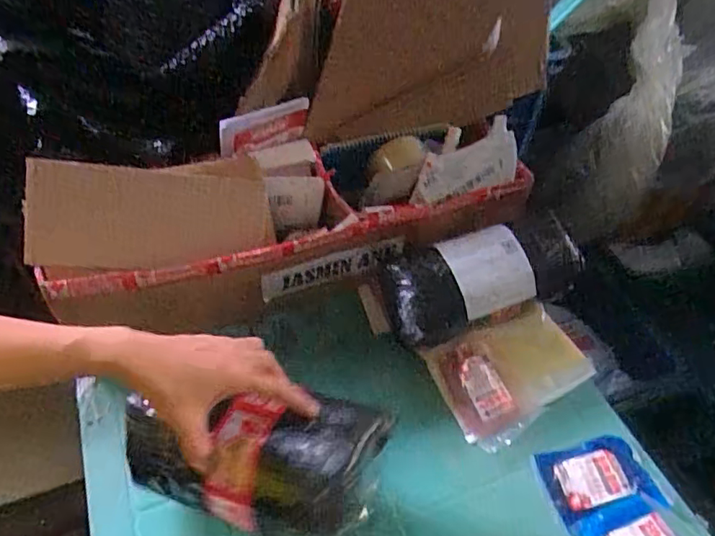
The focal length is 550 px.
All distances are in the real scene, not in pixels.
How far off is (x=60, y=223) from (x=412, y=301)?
1.286 feet

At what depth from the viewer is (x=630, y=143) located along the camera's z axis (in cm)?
115.7

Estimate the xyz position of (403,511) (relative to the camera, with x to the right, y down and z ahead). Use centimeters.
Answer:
(4.9, 25.8, 58.2)

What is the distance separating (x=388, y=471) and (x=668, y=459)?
2.941 ft

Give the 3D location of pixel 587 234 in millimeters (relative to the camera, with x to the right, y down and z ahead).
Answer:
(546, -80, 1307)

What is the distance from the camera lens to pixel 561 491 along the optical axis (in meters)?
0.601

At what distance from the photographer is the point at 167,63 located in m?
0.672

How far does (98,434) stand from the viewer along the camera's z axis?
61.1 cm

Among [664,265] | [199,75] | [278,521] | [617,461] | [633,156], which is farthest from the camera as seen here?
[664,265]

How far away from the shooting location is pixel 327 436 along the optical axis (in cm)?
47.3

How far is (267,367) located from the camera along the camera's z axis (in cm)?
50.0

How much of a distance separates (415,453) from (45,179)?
49.1cm

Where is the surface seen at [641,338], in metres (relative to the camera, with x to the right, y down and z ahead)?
(0.731, 0.181, 1.414)

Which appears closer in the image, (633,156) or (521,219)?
(521,219)

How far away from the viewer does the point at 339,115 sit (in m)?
0.773

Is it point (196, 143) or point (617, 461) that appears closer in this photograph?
point (617, 461)

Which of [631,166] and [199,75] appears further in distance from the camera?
[631,166]

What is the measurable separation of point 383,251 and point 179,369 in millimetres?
335

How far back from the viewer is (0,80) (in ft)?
2.169

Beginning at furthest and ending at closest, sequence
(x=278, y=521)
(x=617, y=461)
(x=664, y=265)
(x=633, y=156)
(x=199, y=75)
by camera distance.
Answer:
(x=664, y=265)
(x=633, y=156)
(x=199, y=75)
(x=617, y=461)
(x=278, y=521)

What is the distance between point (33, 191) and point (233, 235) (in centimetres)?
20.6

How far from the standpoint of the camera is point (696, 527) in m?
0.580

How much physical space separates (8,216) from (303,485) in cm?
52.8
